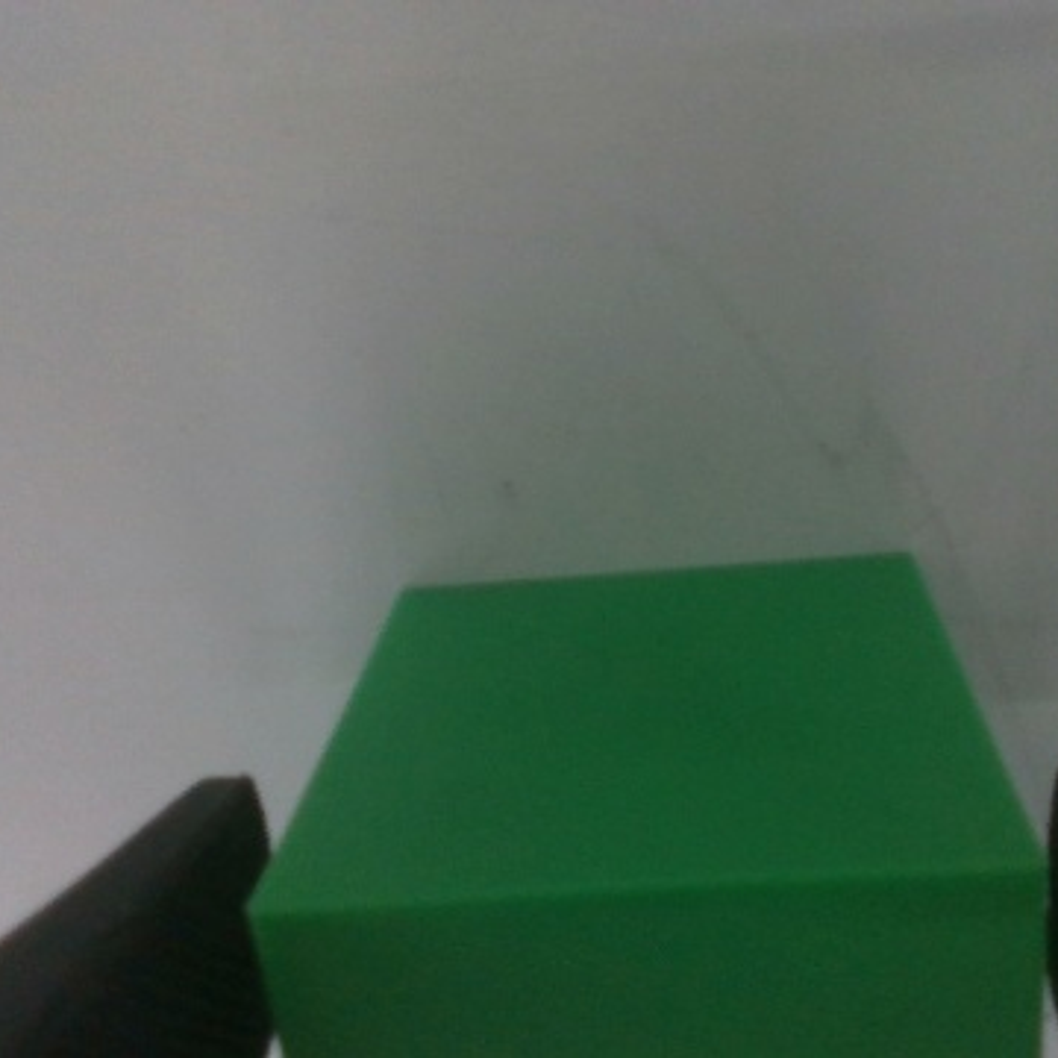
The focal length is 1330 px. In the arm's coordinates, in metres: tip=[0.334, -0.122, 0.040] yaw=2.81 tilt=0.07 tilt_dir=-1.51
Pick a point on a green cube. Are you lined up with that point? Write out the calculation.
Green cube: pixel (662, 794)
Spot straight below the gripper: (682, 854)
Error right in the picture ≈ -0.001 m
Error up in the picture ≈ 0.015 m
Picture right, in the arm's axes = (cos(yaw), sin(yaw)) = (cos(2.81), sin(2.81)) = (-0.946, 0.326)
Picture up, in the arm's axes = (-sin(yaw), cos(yaw)) = (-0.326, -0.946)
Move = error right × picture right + error up × picture up = -0.001 × (-0.946, 0.326) + 0.015 × (-0.326, -0.946) = (-0.004, -0.015) m
Goal = tip + move = (0.334, -0.122) + (-0.004, -0.015) = (0.330, -0.137) m
Length of the move = √((-0.004)² + (-0.015)²) = 0.016 m
Lined up (within 0.02 m)? 0.016 < 0.02, so yes
